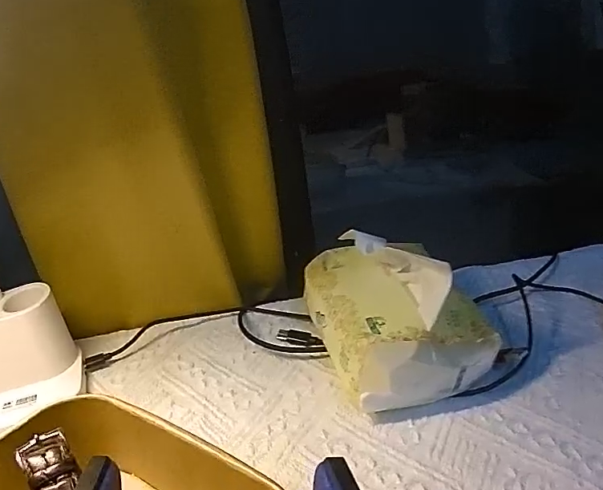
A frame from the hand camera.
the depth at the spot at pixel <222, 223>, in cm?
Maybe 37.3 centimeters.
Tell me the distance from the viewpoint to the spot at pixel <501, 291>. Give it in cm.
37.7 centimeters.
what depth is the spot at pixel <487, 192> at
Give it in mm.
I'd estimate 428 millimeters.
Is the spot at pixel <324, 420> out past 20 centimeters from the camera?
Yep
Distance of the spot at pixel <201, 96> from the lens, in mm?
Close to 320 millimeters.
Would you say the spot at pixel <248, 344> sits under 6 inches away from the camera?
Nope
